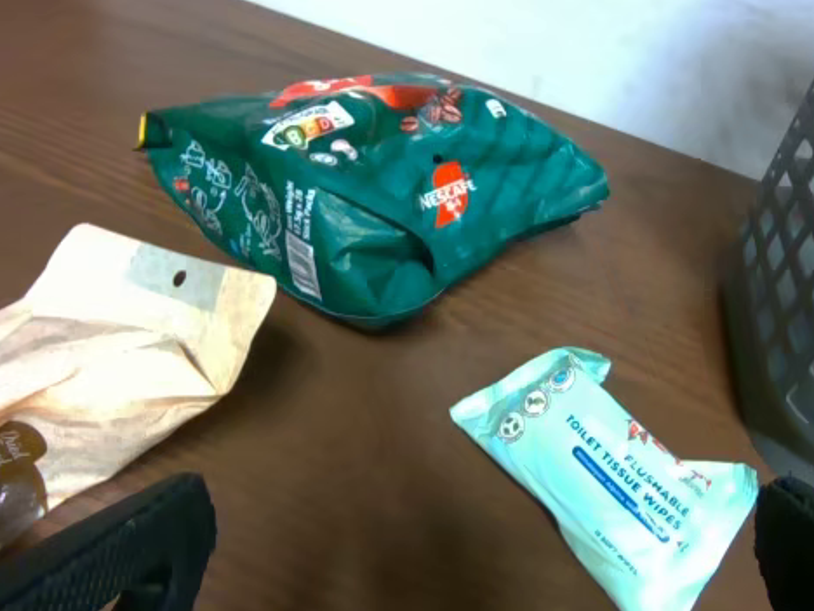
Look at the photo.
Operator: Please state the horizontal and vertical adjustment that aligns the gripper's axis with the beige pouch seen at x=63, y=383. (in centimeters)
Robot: left by 14.1, then down by 3.5
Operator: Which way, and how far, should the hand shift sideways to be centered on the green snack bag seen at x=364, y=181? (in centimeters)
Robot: left by 5.7
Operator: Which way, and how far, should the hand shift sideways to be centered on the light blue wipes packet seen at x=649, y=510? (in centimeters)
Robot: right by 6.6
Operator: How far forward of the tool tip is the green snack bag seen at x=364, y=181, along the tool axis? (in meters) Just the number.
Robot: 0.204
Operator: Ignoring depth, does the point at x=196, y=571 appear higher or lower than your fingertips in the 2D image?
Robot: lower
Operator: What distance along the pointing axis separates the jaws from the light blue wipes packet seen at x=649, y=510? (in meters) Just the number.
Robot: 0.092
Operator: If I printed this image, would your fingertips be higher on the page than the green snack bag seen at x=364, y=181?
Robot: no
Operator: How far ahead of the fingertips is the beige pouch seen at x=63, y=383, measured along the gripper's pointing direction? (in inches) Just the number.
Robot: 3.4
